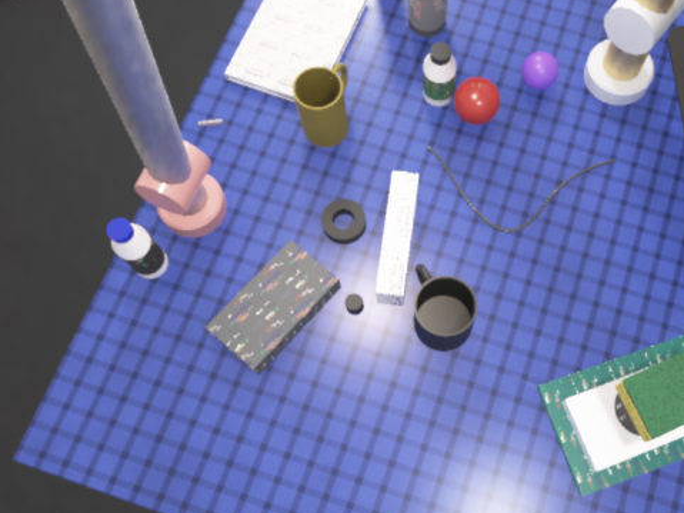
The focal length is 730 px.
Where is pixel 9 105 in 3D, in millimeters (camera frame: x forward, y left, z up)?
(2318, 962, 437)

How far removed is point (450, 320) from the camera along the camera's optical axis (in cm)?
101.5

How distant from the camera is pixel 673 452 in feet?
3.00

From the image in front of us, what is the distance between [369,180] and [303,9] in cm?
31.4

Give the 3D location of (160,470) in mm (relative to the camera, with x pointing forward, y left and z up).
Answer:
(982, 235, -281)

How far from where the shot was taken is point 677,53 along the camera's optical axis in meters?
1.13

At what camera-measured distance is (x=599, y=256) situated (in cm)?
103.3

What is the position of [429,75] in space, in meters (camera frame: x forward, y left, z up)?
(1.083, -0.129, 0.264)

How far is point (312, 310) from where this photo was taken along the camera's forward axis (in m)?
1.01

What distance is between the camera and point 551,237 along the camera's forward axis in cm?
105.0

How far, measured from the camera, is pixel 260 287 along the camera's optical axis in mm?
1023

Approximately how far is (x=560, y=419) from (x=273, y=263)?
445 millimetres

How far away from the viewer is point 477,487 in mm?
933

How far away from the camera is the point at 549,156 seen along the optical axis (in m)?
1.10
